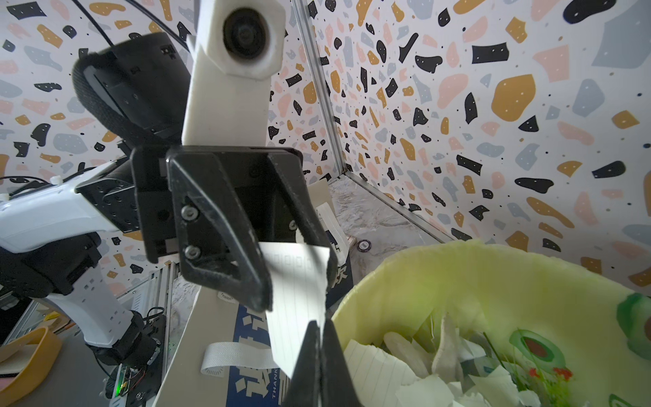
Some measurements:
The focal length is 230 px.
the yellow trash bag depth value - 19.9 centimetres.
